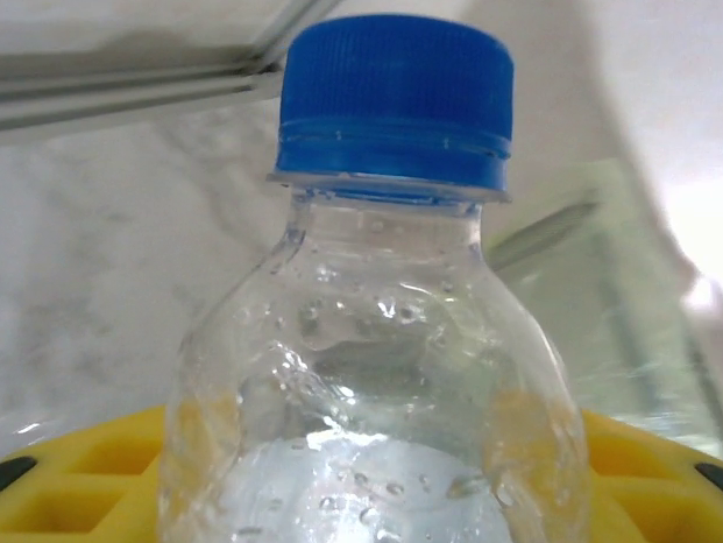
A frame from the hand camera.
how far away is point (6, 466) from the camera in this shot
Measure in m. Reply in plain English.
Point (6, 466) lies at roughly 0.061 m from the camera.
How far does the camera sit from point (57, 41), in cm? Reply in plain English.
Seen from the camera, point (57, 41) lies at a depth of 36.6 cm.
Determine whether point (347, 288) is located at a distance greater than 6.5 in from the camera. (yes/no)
no
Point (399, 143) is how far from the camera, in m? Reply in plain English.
The z-distance from the camera to point (399, 143) is 0.065 m.
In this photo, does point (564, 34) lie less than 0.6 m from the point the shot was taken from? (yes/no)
yes
